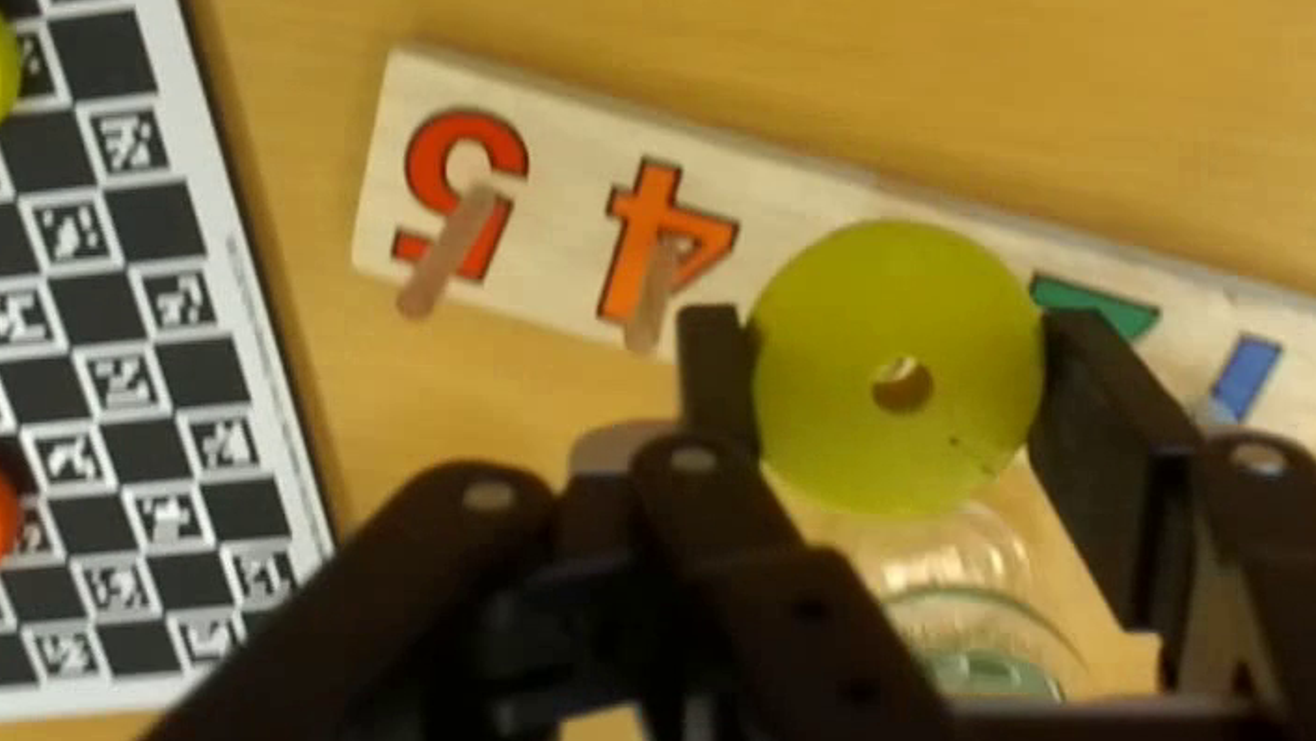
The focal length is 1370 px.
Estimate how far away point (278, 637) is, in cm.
10.0
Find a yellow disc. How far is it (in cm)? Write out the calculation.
Pixel: (840, 295)
Opposite edges: (895, 220), (895, 518)
Span in pixels = 518 - 220 = 298 px
Real span ≈ 3.7 cm
Depth = focal length · real span / span in pixels = 1370 · 3.7 / 298 = 17.0 cm
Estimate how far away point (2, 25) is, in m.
0.288
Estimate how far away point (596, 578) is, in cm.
11.7
